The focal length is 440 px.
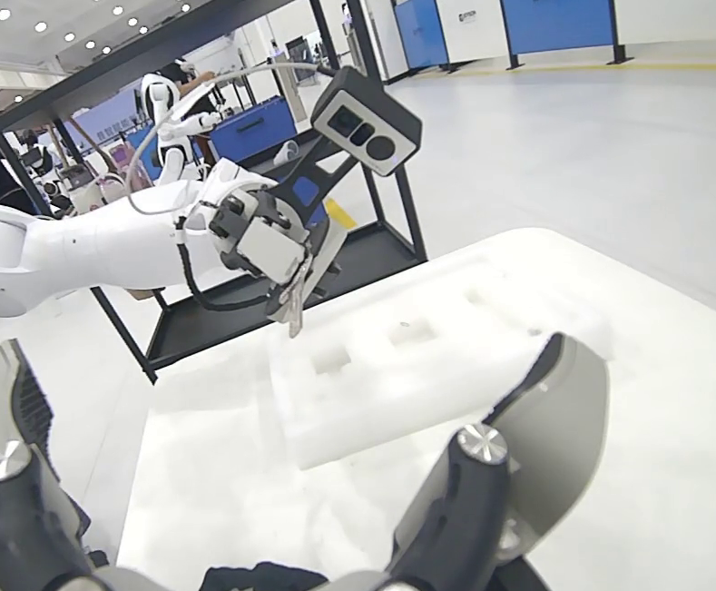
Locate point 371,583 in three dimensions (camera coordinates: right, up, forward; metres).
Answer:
(0.002, -0.041, 0.061)

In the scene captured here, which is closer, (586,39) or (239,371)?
(239,371)

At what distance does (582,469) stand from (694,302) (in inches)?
18.02

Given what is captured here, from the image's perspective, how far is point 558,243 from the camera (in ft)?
1.999

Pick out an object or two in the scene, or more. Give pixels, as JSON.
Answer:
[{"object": "key", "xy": [292, 310]}]

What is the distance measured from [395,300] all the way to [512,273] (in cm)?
13.1

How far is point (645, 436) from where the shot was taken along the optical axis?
1.167 feet

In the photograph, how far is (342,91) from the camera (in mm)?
270

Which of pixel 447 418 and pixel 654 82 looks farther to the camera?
pixel 654 82

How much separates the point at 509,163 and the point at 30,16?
6183 millimetres

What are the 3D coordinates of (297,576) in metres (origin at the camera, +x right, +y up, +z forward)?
(-0.043, -0.202, 0.295)

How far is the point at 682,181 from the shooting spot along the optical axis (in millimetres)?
1906

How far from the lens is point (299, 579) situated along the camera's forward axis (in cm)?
29.2

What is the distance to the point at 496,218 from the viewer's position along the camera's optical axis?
209.1 centimetres

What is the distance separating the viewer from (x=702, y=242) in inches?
61.28

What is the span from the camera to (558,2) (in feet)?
12.084

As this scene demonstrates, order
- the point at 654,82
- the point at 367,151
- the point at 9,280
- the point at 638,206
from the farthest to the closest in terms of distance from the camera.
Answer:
the point at 654,82 → the point at 638,206 → the point at 9,280 → the point at 367,151

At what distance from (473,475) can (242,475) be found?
0.392 meters
